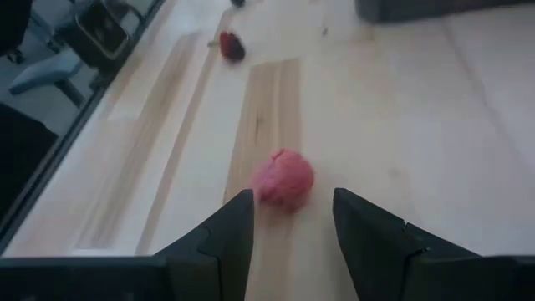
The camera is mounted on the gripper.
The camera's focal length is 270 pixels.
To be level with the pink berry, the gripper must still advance 0.8 centimeters.
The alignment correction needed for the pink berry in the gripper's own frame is 0.4 centimeters to the left and 0.5 centimeters up.
